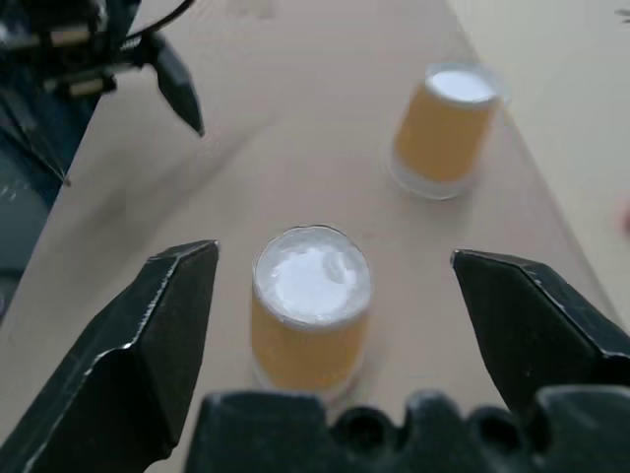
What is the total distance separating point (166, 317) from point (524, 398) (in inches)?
2.66

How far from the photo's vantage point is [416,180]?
0.311 m

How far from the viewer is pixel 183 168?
33.6 centimetres

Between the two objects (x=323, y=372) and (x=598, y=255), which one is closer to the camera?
(x=323, y=372)

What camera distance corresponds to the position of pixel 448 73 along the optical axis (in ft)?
0.919

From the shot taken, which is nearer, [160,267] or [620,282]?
[160,267]

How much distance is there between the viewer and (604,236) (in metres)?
0.316

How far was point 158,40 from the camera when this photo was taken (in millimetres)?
269

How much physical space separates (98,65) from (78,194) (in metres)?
0.107

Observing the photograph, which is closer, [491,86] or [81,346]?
[81,346]

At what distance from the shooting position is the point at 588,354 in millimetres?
60

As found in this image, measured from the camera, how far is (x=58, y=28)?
0.751ft

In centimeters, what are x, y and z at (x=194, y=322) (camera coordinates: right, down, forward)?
(-2.4, 1.8, 8.1)

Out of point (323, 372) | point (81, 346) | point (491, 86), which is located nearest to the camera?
point (81, 346)

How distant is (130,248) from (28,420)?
0.823ft

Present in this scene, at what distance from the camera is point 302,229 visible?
196mm

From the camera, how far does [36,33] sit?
227 mm

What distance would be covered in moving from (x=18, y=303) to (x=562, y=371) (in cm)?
30.5

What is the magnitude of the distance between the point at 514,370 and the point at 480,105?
23.3cm

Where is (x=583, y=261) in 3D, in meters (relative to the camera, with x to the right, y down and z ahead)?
(0.215, 0.020, 0.299)

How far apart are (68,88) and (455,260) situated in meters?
0.280

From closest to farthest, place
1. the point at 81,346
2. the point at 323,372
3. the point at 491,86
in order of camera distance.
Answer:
the point at 81,346 → the point at 323,372 → the point at 491,86

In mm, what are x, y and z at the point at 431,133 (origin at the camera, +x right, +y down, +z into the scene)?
(89, -74, 280)
